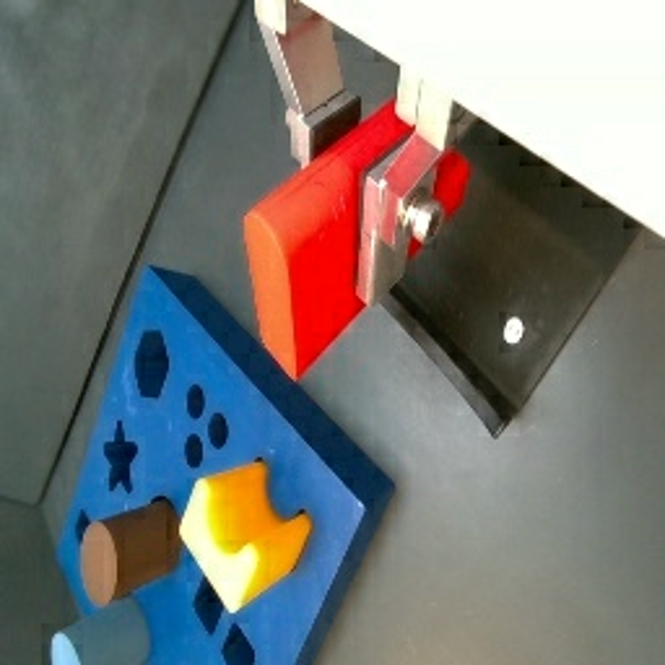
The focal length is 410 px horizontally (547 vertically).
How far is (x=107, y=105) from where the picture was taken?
35.6 centimetres

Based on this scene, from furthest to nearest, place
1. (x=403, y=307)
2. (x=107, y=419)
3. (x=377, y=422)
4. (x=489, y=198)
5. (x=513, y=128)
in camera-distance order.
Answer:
(x=107, y=419), (x=377, y=422), (x=489, y=198), (x=403, y=307), (x=513, y=128)

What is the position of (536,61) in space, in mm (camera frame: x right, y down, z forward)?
(33, -32, 63)

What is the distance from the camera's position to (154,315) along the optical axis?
0.318 meters

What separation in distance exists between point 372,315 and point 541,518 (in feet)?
0.444

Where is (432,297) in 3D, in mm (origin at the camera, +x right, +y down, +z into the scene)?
(67, -18, 253)

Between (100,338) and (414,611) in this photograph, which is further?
(100,338)

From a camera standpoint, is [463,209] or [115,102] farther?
[115,102]

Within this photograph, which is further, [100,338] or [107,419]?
[100,338]

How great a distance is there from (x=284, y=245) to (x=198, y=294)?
243mm

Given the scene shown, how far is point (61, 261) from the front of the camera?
0.393 m

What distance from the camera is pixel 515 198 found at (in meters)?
0.232

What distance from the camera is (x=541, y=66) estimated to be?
6.3 cm

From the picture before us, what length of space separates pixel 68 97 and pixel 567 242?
1.293 feet

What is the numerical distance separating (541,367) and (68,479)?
0.484 m

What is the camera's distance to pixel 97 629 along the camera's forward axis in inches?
11.19

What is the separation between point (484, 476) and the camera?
0.240 meters

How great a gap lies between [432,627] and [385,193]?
0.729 feet

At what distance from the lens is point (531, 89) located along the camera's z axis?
0.065 meters

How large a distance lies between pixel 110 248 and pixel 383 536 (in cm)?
32.5

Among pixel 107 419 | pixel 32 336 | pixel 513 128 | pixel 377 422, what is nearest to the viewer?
pixel 513 128

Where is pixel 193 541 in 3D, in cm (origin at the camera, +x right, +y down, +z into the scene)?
(-7.0, 8.3, 21.8)

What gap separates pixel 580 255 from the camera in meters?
0.214
